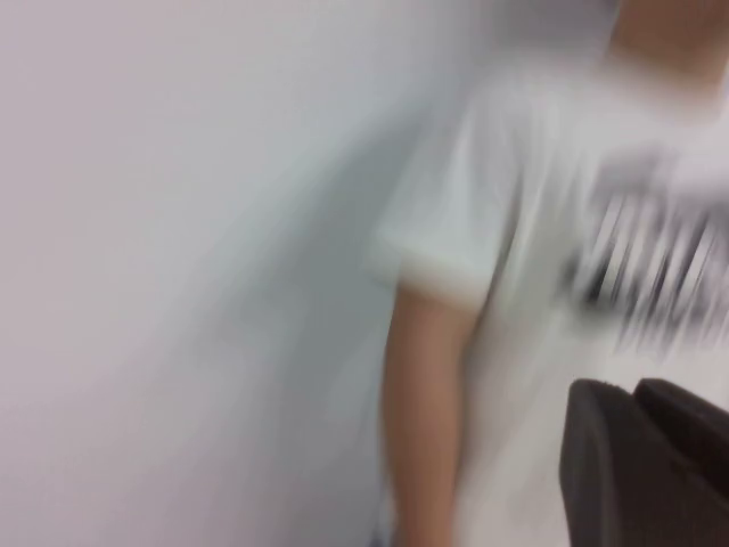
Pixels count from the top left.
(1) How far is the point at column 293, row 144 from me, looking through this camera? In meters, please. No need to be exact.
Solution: It's about 0.68 meters away.
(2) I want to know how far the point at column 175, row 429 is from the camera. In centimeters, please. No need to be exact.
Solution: The point at column 175, row 429 sits about 75 centimeters away.
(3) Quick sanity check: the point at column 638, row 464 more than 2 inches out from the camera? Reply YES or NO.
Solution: YES
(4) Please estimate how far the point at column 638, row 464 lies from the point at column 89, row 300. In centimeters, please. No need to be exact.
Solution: Somewhere around 67 centimeters.
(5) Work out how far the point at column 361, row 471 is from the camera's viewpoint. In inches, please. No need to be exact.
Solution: Estimated at 32 inches.
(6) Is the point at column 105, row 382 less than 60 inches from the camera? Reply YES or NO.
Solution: YES
